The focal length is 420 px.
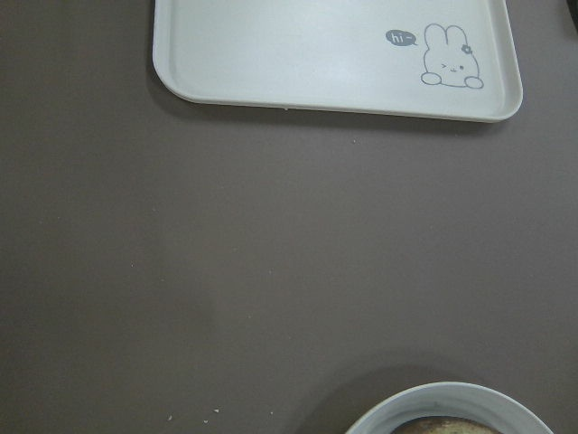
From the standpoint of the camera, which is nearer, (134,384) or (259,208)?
(134,384)

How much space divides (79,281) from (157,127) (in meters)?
0.12

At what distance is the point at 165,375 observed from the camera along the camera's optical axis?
26.4 cm

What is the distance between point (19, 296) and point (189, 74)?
0.623 ft

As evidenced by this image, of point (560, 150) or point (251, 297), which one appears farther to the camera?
point (560, 150)

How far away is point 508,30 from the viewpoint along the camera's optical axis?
0.39m

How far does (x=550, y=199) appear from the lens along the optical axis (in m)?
0.36

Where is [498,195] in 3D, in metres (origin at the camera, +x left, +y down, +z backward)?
(-0.174, -0.020, -0.348)

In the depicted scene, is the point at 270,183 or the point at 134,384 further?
the point at 270,183

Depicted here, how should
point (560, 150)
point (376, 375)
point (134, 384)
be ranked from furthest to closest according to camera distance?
point (560, 150), point (376, 375), point (134, 384)

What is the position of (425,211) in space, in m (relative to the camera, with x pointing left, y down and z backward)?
(-0.107, -0.007, -0.331)

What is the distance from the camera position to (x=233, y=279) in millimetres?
287

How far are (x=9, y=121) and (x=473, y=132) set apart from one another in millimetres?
355

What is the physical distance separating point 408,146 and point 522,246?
12.3cm

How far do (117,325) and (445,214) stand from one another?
0.25 meters

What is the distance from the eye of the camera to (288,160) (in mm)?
317

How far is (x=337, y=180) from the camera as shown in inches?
12.66

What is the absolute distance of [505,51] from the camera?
0.38 m

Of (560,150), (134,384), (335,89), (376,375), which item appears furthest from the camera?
(560,150)

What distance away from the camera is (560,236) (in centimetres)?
35.1

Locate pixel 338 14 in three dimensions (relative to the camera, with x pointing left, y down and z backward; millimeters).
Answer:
(-42, -175, -358)

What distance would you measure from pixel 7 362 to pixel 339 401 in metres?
0.21

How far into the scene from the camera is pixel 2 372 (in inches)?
9.71
